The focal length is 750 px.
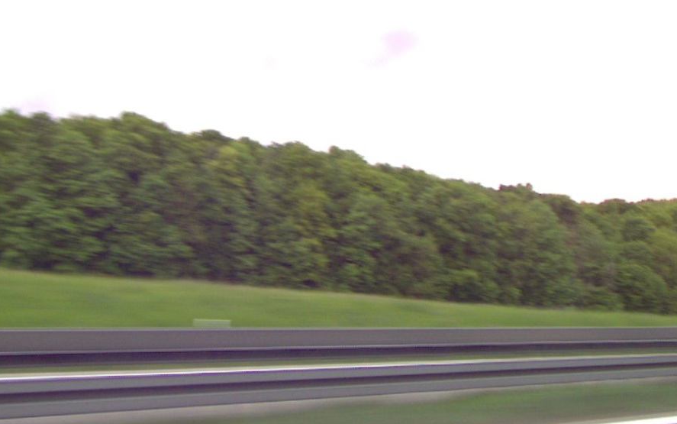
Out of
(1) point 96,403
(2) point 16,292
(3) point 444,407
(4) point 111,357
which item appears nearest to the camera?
(1) point 96,403

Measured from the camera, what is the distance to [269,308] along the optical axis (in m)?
29.8

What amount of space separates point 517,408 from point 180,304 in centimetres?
1862

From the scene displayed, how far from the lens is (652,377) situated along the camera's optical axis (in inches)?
540

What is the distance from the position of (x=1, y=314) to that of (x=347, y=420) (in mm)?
17341

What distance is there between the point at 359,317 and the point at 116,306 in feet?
35.3

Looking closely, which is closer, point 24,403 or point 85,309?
point 24,403

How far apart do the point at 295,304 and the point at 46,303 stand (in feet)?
35.7

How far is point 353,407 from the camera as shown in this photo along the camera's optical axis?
359 inches

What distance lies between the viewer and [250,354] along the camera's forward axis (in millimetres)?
10234

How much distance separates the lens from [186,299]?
27704mm

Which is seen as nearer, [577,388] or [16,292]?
[577,388]

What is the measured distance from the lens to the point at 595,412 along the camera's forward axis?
10.7 meters

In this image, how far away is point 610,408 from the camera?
1114cm

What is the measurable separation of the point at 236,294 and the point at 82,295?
6989mm

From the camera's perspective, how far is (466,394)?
9.97 meters

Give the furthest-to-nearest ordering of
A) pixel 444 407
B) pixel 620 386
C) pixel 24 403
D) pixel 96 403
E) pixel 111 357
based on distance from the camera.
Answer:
pixel 620 386
pixel 444 407
pixel 111 357
pixel 96 403
pixel 24 403

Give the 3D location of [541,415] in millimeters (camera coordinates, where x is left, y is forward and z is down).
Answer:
(-2630, 10218, 2584)

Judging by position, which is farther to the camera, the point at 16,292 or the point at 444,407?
the point at 16,292

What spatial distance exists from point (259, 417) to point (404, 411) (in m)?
1.84

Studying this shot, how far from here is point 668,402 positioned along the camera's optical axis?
12070 mm

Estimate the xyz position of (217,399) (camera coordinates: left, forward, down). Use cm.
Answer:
(116, 704, 173)

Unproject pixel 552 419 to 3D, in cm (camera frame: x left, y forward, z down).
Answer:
(-264, 975, 251)
